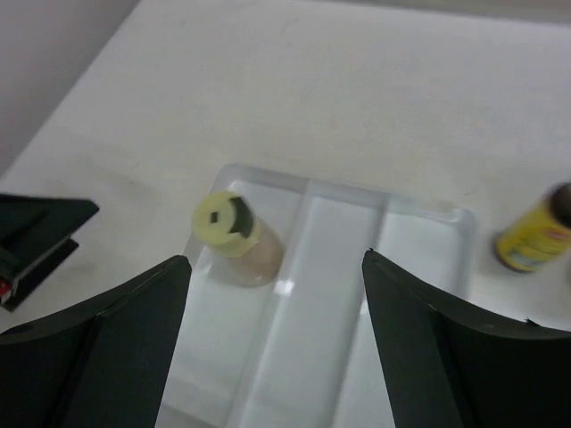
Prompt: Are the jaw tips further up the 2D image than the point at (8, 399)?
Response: Yes.

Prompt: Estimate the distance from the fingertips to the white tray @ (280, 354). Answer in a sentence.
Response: The white tray sits 20.2 cm from the gripper's fingertips.

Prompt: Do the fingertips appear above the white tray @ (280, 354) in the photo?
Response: Yes.

